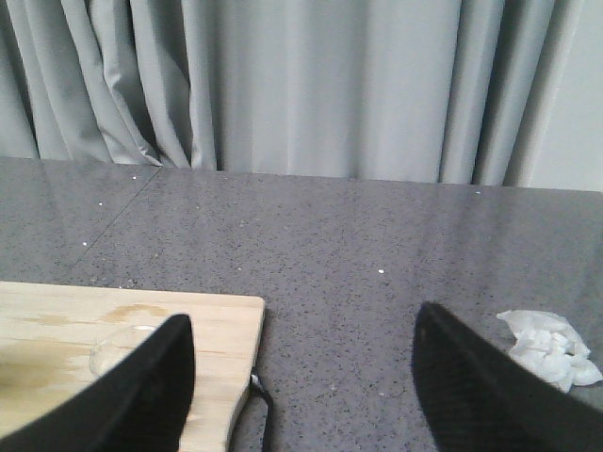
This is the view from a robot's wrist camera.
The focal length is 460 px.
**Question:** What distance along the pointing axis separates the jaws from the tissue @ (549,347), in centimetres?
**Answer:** 21.7 centimetres

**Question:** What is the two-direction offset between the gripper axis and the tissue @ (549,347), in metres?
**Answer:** Right 0.202 metres and down 0.164 metres

